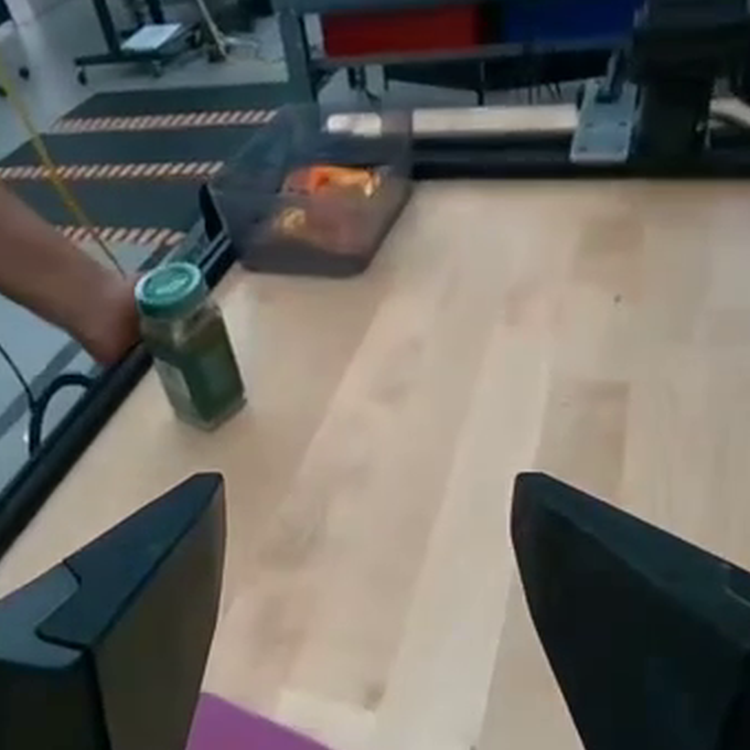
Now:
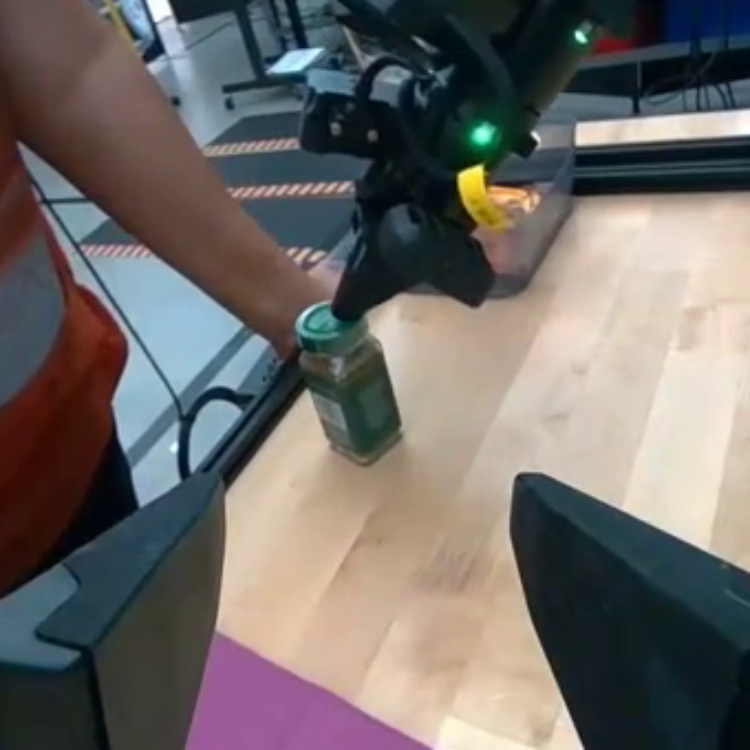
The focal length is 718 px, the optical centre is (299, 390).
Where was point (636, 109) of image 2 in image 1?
[479, 102]
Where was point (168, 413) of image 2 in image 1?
[19, 401]
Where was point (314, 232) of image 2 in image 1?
[170, 214]
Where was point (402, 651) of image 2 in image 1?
[245, 625]
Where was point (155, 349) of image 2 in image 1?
[2, 333]
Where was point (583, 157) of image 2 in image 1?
[423, 142]
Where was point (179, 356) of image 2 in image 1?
[29, 346]
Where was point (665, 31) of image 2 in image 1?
[502, 33]
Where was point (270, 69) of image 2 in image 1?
[124, 44]
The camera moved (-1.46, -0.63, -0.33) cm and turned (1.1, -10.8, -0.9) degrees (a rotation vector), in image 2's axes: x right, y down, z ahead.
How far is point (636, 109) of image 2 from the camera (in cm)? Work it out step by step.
In image 1: (479, 102)
Lens distortion: small
With the camera's turn undone = (479, 102) rotated by (-1.1, 10.8, 0.9) degrees = (635, 103)
Shift in y = 103 − 109 = -6 px, too small to triangulate
Depth ≈ 272.7 cm
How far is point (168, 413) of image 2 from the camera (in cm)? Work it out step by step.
In image 1: (19, 401)
Lens distortion: small
With the camera's turn undone = (19, 401) rotated by (-1.1, 10.8, 0.9) degrees = (166, 411)
Shift in x = 166 − 168 = -2 px, too small to triangulate
Depth ≈ 216.2 cm
